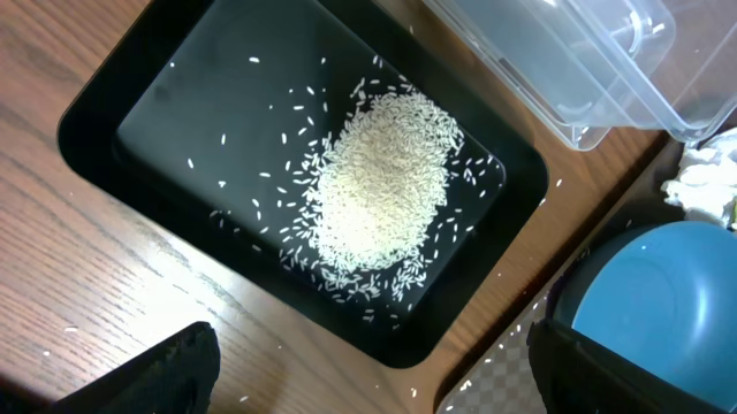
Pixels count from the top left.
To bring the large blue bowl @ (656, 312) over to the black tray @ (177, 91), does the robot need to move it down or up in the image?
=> up
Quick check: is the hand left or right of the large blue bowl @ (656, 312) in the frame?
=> left
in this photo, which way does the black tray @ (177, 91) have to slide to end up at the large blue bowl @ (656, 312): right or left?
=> right
